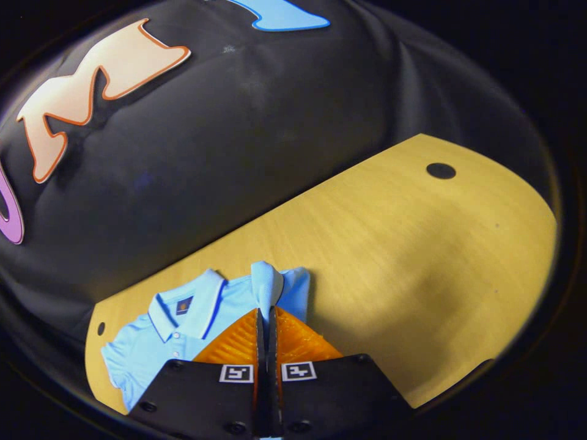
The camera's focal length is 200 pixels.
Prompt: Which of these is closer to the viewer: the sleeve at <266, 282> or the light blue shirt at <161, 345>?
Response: sleeve

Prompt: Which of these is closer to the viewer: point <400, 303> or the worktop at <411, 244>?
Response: point <400, 303>

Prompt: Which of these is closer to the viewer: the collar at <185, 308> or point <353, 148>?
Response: collar at <185, 308>

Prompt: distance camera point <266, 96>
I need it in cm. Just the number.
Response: 23.4

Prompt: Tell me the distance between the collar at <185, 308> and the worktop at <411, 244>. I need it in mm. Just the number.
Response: 320

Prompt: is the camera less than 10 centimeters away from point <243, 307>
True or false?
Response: False

